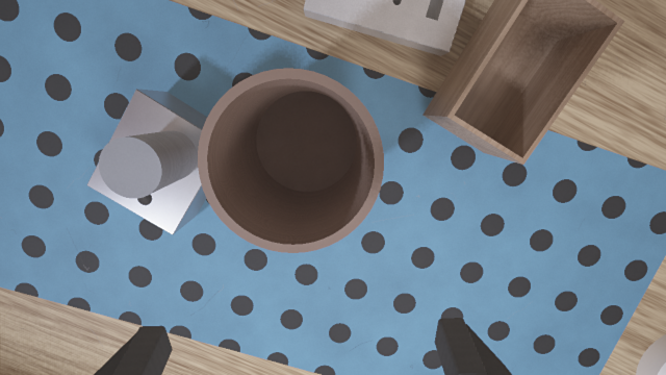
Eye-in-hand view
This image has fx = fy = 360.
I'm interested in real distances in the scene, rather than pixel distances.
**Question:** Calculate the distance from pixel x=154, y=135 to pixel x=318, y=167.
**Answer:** approx. 12.1 centimeters

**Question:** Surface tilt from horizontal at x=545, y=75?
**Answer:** approx. 90°

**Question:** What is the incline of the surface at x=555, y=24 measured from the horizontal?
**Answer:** approx. 90°

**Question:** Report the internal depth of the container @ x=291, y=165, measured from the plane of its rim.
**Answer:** approx. 11.3 centimeters

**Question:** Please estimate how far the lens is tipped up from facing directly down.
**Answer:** approx. 12°

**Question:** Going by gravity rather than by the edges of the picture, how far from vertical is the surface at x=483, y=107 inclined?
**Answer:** approx. 90°

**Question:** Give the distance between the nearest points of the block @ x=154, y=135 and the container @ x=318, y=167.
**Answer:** approx. 0.8 centimeters

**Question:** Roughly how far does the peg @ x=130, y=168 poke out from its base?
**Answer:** approx. 5.2 centimeters

